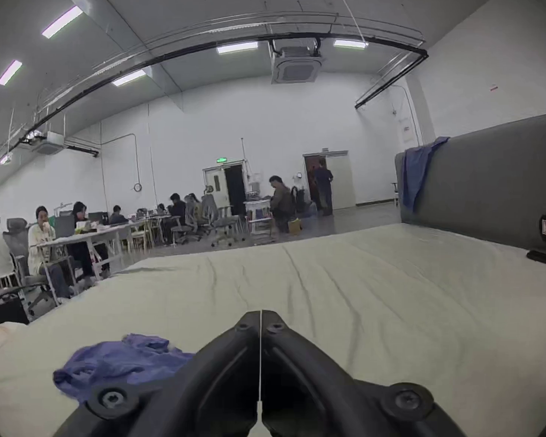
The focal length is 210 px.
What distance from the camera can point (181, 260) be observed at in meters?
1.22

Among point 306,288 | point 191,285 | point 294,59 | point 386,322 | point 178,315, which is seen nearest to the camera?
point 386,322

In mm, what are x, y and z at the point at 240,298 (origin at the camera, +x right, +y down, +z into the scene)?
(-103, 263, 659)

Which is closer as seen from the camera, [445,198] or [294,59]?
[445,198]

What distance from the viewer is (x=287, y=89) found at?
6838 mm

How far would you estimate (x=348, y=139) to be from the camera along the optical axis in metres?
7.13

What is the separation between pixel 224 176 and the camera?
23.223 feet

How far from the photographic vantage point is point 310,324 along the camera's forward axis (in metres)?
0.47

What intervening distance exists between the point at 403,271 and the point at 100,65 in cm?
695.0

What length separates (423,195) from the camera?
111.2 centimetres

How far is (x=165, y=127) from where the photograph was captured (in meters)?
6.72

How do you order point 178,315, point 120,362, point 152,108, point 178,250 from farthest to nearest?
1. point 152,108
2. point 178,250
3. point 178,315
4. point 120,362

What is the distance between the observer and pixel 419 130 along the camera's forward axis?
5925mm

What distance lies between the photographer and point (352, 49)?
17.026ft

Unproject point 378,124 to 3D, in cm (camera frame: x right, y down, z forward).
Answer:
(410.7, -359.9, 709.3)

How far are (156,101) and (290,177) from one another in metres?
5.97

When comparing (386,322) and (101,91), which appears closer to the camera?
(386,322)

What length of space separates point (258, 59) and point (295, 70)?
121.61 inches

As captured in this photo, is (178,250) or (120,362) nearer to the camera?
(120,362)

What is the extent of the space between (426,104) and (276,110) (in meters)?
5.67

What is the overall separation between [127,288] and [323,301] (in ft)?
2.81

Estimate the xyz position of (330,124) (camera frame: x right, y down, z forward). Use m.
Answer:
(2.128, -3.379, 7.048)

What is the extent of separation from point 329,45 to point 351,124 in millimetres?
2965
